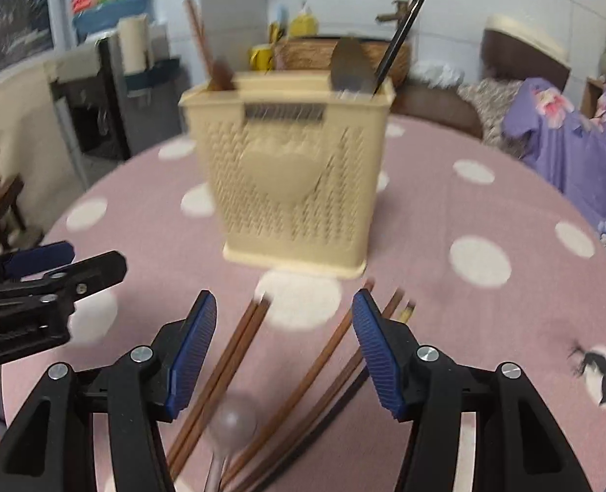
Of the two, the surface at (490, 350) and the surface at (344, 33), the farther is the surface at (344, 33).
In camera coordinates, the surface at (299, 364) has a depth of 20.3 centimetres.
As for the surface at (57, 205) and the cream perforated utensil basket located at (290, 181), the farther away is the surface at (57, 205).
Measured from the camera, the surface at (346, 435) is 16.2 centimetres away.
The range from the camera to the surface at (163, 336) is 8.6 centimetres.
